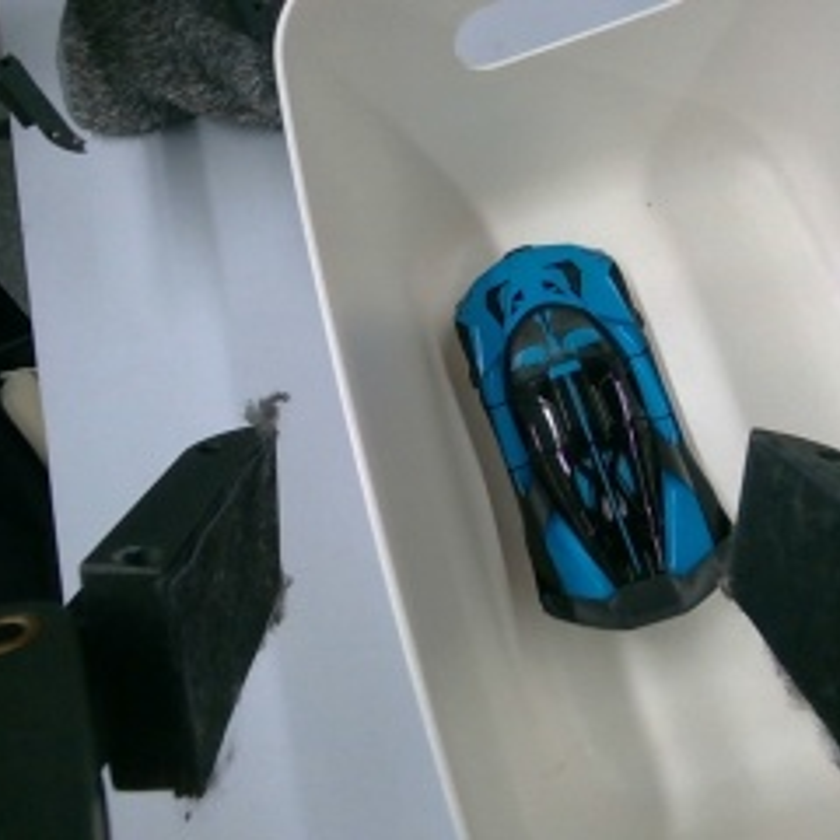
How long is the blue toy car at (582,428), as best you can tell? around 14.7 cm
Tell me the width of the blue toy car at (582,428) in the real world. Maybe 6.2 cm.
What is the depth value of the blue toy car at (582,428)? It's 26.4 cm away.
